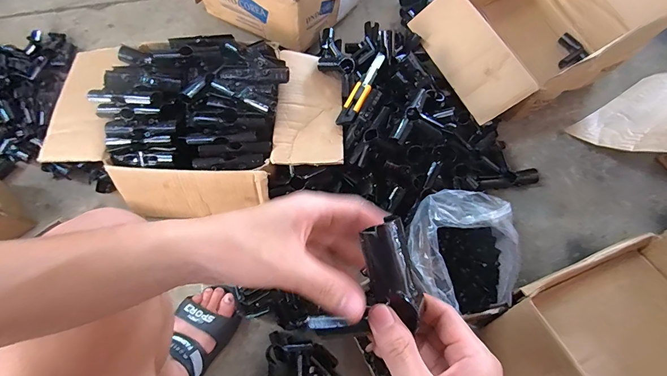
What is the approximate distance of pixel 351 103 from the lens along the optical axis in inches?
28.28

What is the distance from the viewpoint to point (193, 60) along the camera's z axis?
0.709 m

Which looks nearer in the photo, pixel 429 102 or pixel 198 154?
pixel 198 154

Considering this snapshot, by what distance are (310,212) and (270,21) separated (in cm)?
71.2

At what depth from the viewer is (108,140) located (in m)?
0.662

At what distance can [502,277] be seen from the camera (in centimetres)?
69.4

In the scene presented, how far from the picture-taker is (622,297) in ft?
2.046

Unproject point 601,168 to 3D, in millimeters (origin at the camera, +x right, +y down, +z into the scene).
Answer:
(643, -47, 856)

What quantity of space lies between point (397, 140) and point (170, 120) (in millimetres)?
426

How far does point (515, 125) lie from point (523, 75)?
0.519ft

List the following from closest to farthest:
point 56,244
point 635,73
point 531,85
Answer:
point 56,244, point 531,85, point 635,73

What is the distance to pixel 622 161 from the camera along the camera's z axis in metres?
0.843

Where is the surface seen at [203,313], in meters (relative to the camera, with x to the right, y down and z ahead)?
(-0.237, 0.229, 0.649)

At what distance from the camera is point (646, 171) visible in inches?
32.56

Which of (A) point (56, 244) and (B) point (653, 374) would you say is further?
(B) point (653, 374)

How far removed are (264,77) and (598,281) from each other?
723 millimetres

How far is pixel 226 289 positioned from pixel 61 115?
477mm

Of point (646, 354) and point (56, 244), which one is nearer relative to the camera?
point (56, 244)

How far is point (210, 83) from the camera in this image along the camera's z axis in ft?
2.210

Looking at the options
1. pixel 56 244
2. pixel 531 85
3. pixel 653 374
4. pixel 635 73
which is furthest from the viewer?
pixel 635 73

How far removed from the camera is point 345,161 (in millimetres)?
695

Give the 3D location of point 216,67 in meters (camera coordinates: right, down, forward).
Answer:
(-0.235, -0.243, 0.717)

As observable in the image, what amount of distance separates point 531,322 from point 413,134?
0.374 metres
